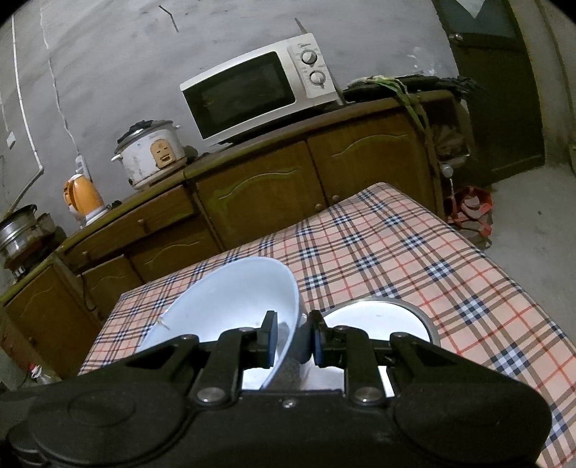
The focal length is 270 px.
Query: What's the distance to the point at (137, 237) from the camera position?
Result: ~85 centimetres
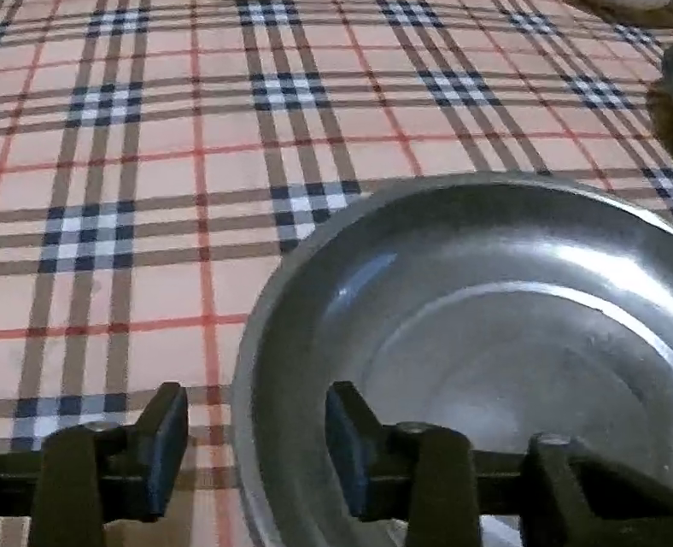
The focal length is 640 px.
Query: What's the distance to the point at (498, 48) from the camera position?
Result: ~40 centimetres
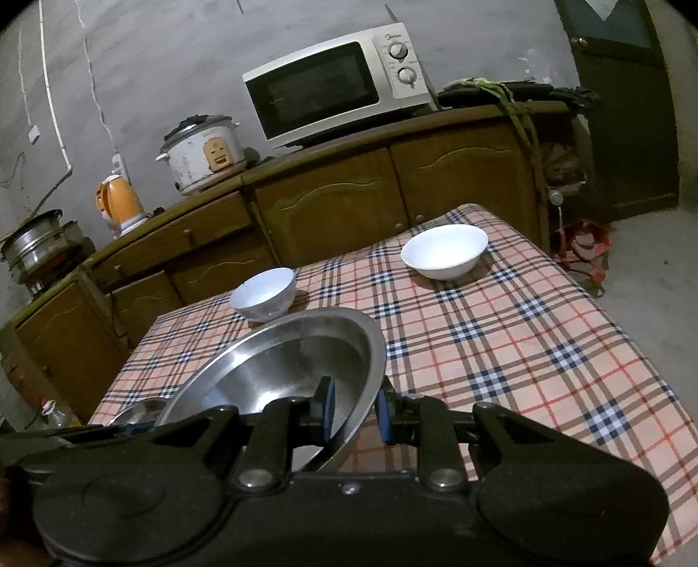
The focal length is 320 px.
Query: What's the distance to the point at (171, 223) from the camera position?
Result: ~85 centimetres
